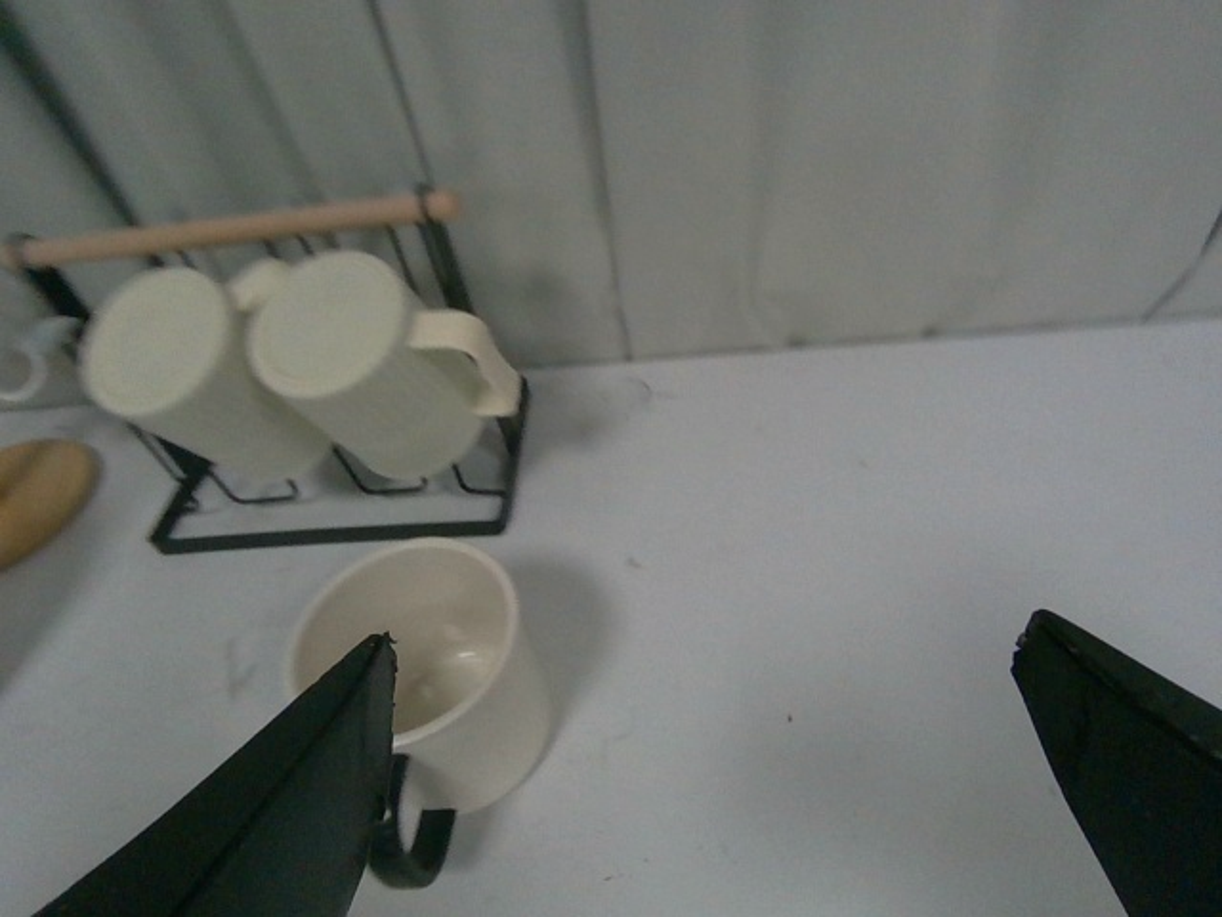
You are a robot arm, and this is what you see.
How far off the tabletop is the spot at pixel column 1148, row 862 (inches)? roughly 9.5 inches
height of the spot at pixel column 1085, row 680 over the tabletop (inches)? roughly 9.8 inches
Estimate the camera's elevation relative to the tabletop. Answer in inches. roughly 13.1 inches
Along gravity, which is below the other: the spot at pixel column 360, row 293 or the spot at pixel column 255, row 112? the spot at pixel column 360, row 293
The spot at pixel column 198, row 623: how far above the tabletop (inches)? roughly 0.0 inches
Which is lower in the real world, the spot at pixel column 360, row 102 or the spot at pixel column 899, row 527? the spot at pixel column 899, row 527
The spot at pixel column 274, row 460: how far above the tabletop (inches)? roughly 3.2 inches
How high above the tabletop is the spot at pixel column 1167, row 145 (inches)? roughly 5.3 inches
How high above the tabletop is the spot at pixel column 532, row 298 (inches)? roughly 2.8 inches
